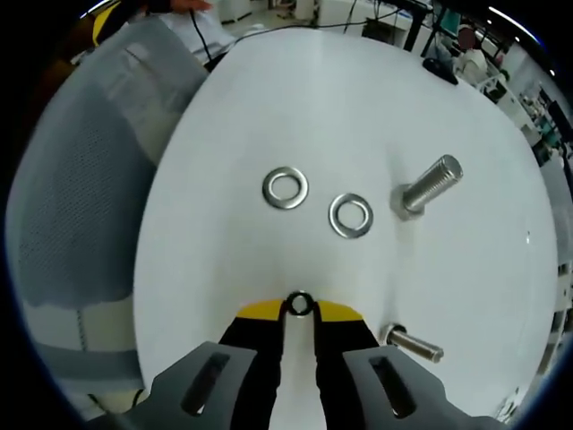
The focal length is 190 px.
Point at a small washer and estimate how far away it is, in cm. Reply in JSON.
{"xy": [283, 172], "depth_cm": 15.2}
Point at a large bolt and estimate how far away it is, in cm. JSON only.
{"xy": [410, 197], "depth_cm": 12.4}
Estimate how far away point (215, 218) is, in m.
0.14
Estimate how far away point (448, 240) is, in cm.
13.5
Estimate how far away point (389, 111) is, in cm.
18.3
